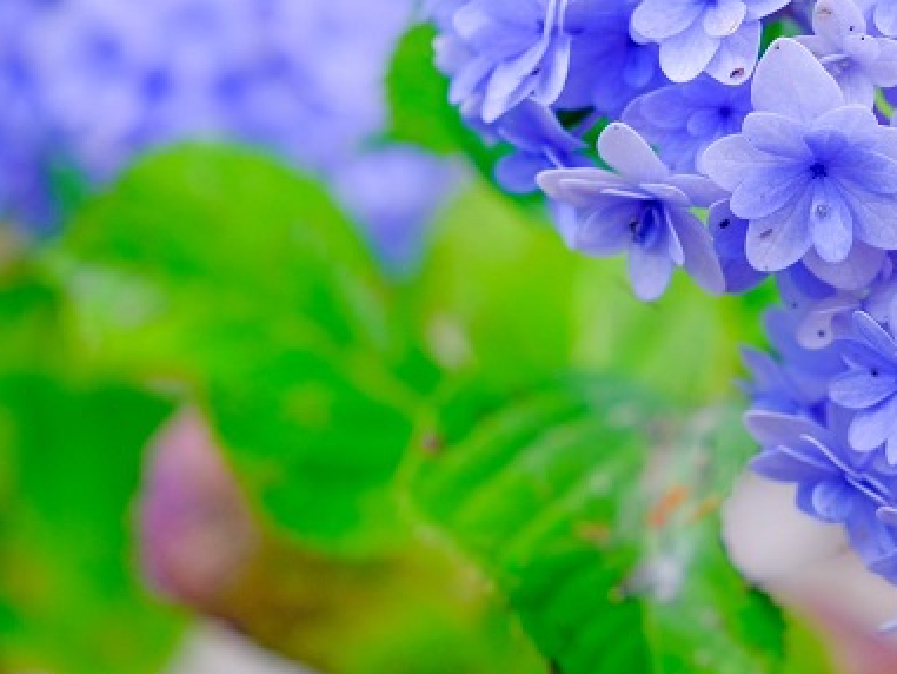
How much distance lies between the spot at 234,78 and the green leaf at 255,331, point to point?
1. 18 cm 2. 11 cm 3. 7 cm 4. 4 cm
2.
How much further from the camera does the green leaf at 255,331 appear to be than the spot at 820,453?
1. 32 cm 2. 153 cm 3. 70 cm 4. 15 cm
4.
For the log: distance between the spot at 813,302 and the spot at 820,453?
1. 3 cm 2. 1 cm
1.
What depth would a depth sensor at the camera report for the spot at 234,78?
1. 15 cm 2. 43 cm 3. 73 cm 4. 26 cm
3.
Hey, which is nearer the camera, the spot at 813,302 or the spot at 257,67?
1. the spot at 257,67 2. the spot at 813,302
2.
